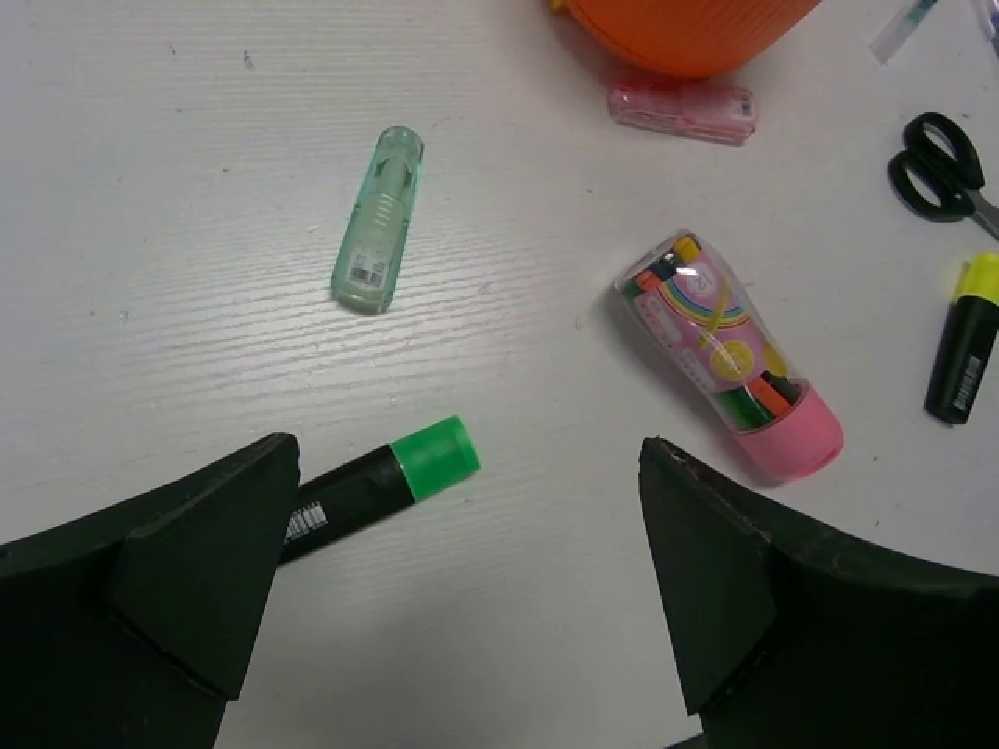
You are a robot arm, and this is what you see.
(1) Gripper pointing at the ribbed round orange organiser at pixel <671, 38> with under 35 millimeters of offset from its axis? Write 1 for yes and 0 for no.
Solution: 0
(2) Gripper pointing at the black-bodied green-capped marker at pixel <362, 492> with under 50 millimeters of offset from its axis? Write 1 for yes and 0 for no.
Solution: 0
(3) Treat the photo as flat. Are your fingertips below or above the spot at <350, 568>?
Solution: In the photo, the fingertips are above the spot at <350, 568>.
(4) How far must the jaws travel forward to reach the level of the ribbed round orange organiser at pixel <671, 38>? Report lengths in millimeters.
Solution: Approximately 215 millimeters.
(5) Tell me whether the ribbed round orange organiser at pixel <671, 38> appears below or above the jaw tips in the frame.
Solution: In the frame, the ribbed round orange organiser at pixel <671, 38> is above the jaw tips.
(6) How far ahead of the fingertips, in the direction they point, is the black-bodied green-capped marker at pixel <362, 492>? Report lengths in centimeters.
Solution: About 3.9 centimeters, forward only.
